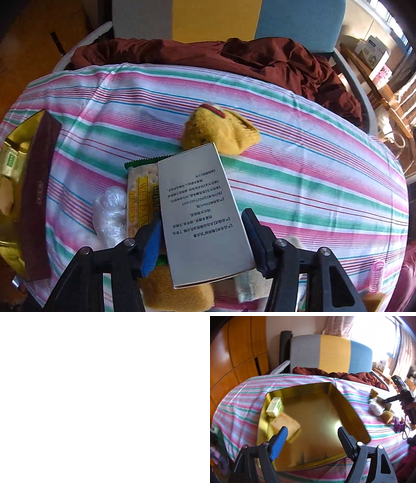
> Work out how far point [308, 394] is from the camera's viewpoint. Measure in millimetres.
345 mm
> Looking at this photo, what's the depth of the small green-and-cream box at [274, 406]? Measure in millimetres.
252 mm
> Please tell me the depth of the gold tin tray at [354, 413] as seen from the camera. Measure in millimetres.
215 mm
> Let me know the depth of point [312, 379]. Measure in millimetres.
441 mm
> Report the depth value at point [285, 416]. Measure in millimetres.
220 mm
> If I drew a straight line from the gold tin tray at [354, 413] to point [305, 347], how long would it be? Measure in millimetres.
948 mm
